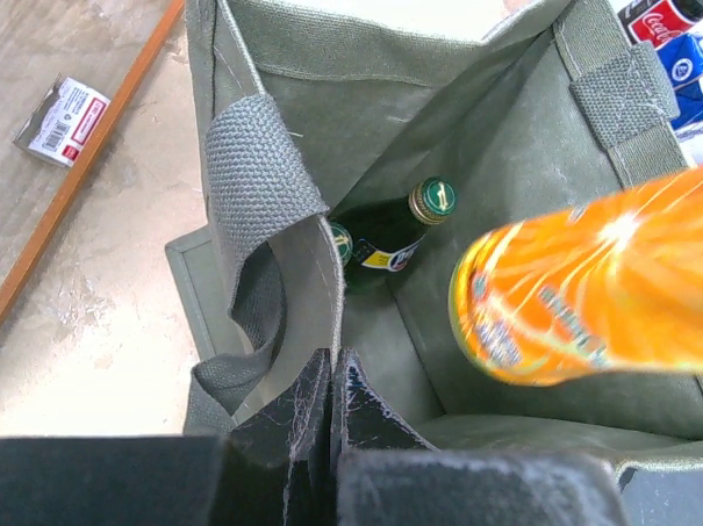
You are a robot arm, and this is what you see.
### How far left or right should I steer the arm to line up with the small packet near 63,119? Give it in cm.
22.8 cm to the left

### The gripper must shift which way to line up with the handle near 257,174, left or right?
Left

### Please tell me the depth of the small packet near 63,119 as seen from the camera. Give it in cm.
35.7 cm

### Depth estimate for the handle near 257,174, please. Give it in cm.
12.8 cm

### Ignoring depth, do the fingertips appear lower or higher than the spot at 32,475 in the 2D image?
Higher

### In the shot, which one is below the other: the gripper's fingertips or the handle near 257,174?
The gripper's fingertips

